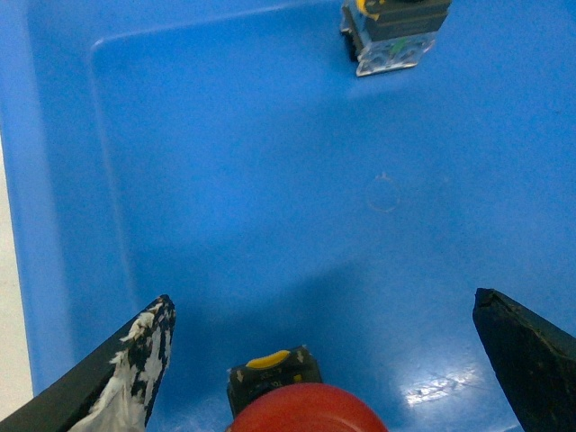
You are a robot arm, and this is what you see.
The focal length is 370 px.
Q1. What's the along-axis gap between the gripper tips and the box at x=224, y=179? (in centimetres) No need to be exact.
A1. about 7 centimetres

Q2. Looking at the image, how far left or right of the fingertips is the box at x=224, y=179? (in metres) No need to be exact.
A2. 0.04 metres to the left

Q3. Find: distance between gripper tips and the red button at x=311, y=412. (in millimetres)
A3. about 32 millimetres

